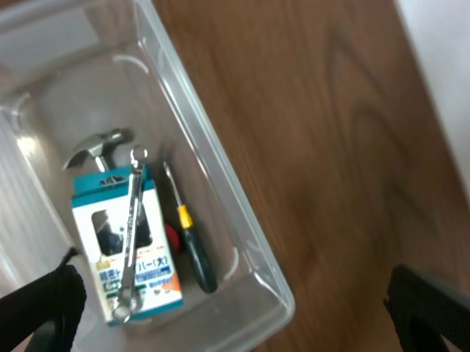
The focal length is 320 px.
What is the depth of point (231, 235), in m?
0.368
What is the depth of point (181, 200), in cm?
35.5
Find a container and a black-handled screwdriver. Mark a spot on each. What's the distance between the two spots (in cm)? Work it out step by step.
Container: at (61, 69), depth ≈ 32.7 cm
Black-handled screwdriver: at (204, 273), depth ≈ 34.3 cm
Difference across the image ≈ 26.1 cm
Depth difference = 34.3 - 32.7 = 1.6 cm
Distance = √(difference across the image² + depth difference²) = √(26.1² + 1.6²) = 26.1 cm
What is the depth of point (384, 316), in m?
0.411
